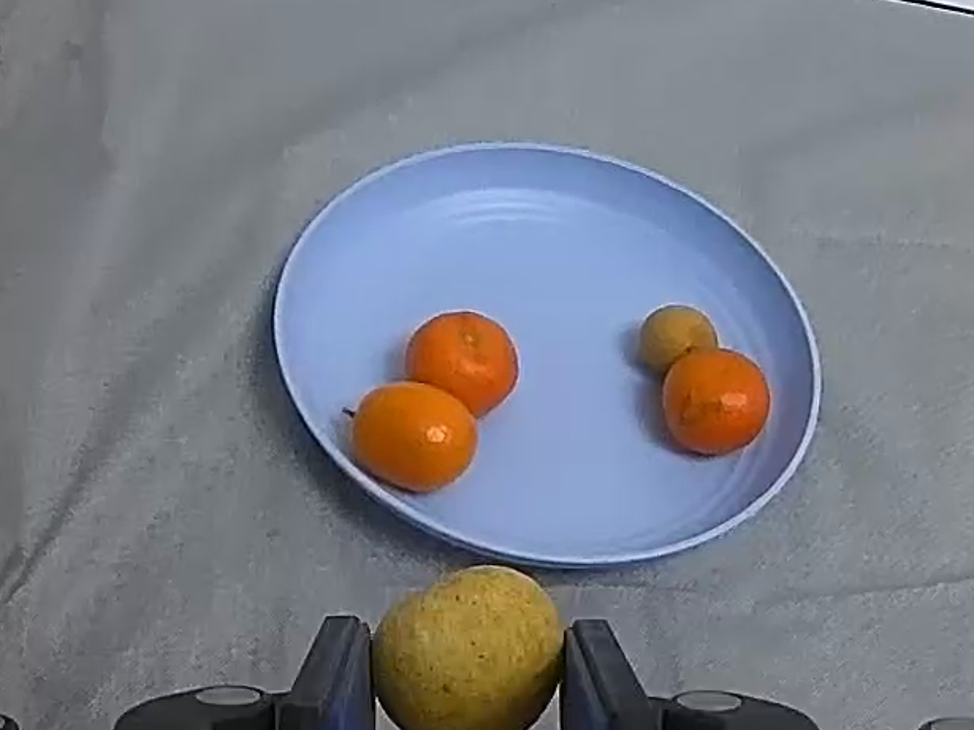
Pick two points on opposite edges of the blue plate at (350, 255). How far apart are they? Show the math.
Physical span: about 19.7 cm
Edge pixels: (273, 308), (819, 407)
Apparent span = sqrt((819 - 273)^2 + (407 - 308)^2) = 555 px
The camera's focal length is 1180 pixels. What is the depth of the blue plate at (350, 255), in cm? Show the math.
Distance from the camera = focal length * physical span / apparent span = 1180 * 19.7 / 555 = 41.9 cm
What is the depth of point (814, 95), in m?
0.57
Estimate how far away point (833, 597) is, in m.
0.38
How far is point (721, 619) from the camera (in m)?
0.37
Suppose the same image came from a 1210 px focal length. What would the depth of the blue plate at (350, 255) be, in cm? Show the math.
Distance from the camera = focal length * physical span / apparent span = 1210 * 19.7 / 555 = 42.9 cm
